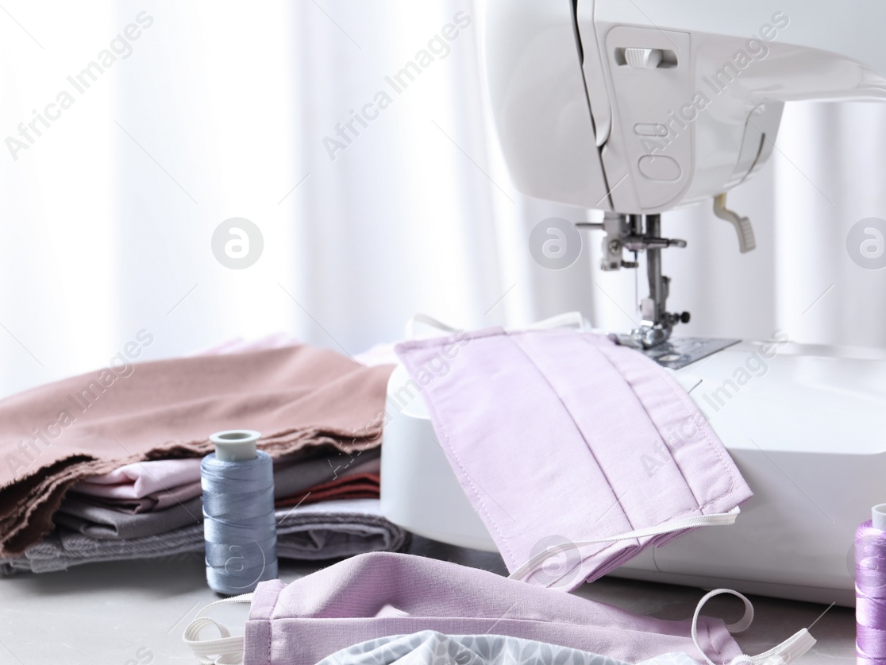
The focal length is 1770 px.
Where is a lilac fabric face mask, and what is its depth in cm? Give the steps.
Position in the image: (444, 608)
Endpoints: (200, 614), (810, 639)
Size in pixels = sqrt((810 - 200)^2 + (639 - 614)^2) = 611 px
True size: about 22.4 cm
Distance = focal length * true size / size in pixels = 1770 * 22.4 / 611 = 64.9 cm
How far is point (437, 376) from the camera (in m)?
0.74
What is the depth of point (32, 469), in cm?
75.2
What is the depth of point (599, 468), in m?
0.69
